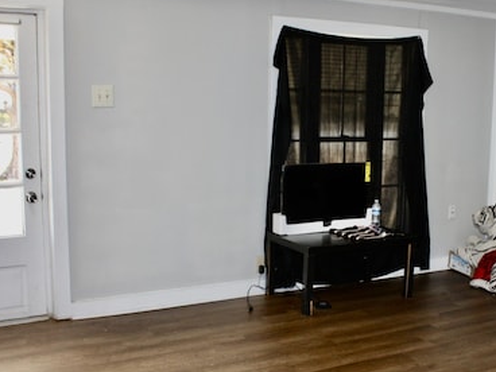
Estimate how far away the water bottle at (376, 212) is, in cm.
557.8
